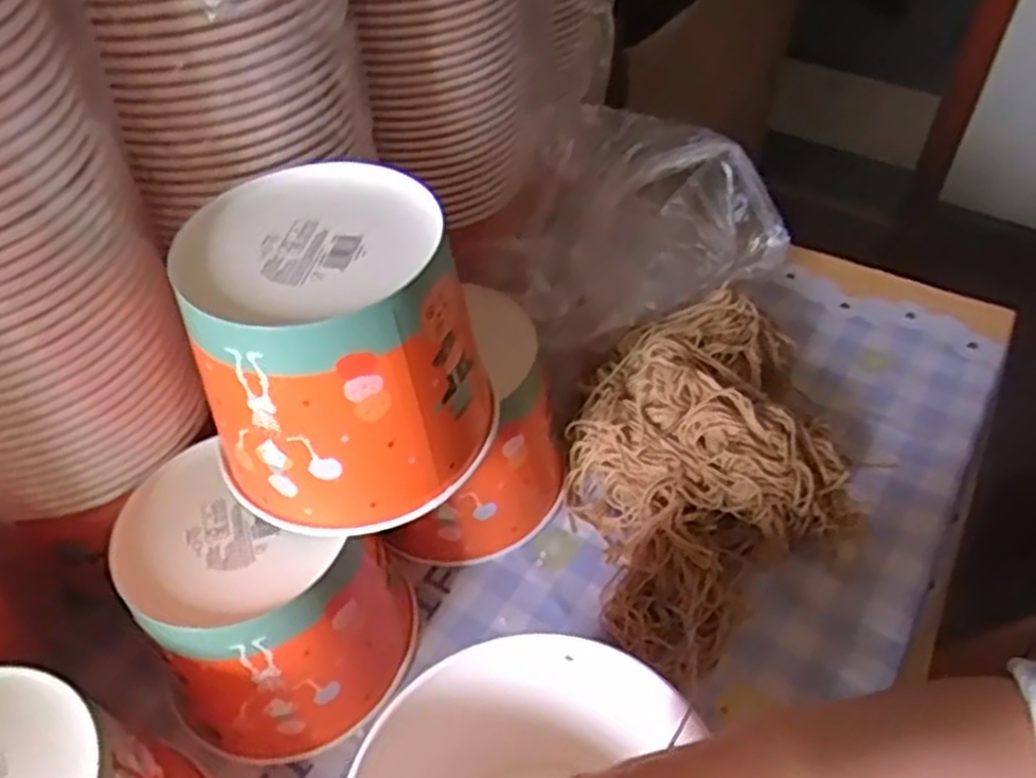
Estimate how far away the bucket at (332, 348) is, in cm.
43.6
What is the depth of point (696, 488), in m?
0.55
